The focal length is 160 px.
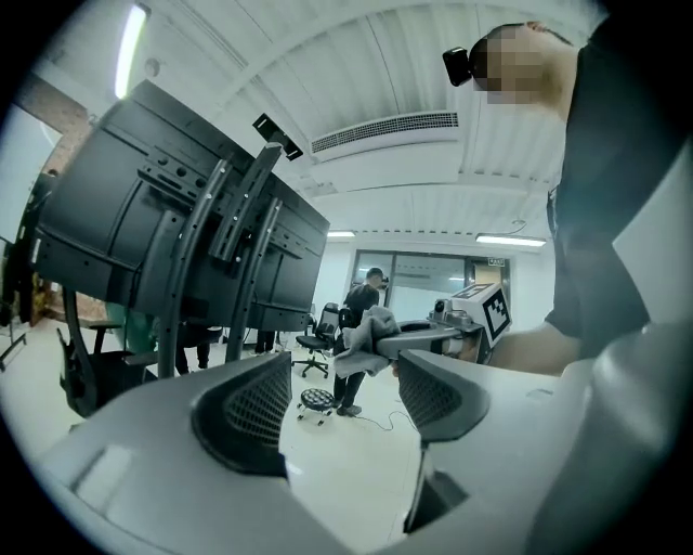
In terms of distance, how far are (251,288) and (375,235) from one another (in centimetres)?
356.0

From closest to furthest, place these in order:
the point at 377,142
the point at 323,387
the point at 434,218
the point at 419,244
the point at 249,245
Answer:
the point at 249,245 < the point at 377,142 < the point at 323,387 < the point at 434,218 < the point at 419,244

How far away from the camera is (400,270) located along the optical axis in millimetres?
3819

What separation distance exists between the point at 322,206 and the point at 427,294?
293.0cm

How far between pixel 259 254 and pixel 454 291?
12.553ft

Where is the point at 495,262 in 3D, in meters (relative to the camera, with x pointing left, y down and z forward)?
(-3.050, -0.248, 2.667)

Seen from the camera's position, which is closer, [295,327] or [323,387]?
[295,327]

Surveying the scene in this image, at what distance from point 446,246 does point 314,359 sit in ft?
11.38

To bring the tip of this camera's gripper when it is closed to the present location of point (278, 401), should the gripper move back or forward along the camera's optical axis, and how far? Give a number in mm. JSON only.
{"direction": "back", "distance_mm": 40}

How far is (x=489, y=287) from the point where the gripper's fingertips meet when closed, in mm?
198

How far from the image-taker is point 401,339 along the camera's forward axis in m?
0.17

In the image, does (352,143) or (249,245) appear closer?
(249,245)

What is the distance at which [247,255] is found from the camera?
56.0cm

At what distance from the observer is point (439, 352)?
0.534ft

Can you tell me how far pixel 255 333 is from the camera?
103.26 inches

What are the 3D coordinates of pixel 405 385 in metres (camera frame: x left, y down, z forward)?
(-0.034, 0.063, 0.080)

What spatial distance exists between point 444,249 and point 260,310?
3.73 m

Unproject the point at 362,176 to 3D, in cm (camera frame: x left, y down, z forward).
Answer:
(-18.2, -114.0, 171.3)

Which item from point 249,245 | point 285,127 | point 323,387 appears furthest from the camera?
point 323,387

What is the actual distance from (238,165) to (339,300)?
3.62 m

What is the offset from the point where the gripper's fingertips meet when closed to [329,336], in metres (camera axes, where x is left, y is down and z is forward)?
(0.276, 0.937, 2.411)

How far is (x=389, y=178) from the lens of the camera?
1663 millimetres

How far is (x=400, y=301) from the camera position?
3617mm

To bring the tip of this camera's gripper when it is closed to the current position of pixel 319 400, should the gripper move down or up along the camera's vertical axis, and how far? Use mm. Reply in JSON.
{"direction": "down", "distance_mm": 1183}

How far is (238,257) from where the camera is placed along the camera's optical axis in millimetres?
533

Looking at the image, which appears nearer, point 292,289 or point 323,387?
point 292,289

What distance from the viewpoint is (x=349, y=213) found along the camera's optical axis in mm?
3161
